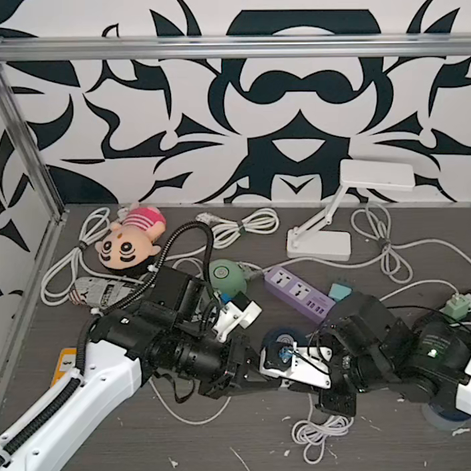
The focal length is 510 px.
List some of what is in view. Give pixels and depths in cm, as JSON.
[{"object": "cartoon head toy", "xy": [135, 232], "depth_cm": 106.8}]
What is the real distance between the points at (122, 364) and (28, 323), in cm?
63.4
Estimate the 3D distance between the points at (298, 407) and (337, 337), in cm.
36.2
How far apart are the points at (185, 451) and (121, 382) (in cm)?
41.3
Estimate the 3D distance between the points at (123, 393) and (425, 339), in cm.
32.8
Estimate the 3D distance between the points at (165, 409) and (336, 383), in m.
0.398
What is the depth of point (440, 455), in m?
0.864
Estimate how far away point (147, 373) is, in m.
0.561
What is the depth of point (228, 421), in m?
0.896
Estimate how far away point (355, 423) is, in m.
0.872
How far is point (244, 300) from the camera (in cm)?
73.9
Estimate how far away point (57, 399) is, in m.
0.477
